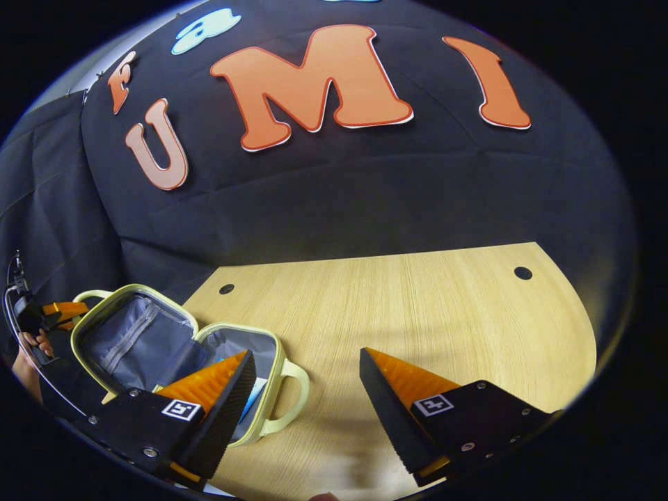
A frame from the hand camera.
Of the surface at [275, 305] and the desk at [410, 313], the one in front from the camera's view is the desk at [410, 313].
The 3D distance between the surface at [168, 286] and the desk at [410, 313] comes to eighty-five centimetres.
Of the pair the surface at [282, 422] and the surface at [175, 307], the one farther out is the surface at [175, 307].
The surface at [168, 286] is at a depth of sixty-nine centimetres.
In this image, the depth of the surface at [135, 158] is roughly forty-three centimetres.
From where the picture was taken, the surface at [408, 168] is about forty-one centimetres away.
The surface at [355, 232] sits fifty-five centimetres from the camera.
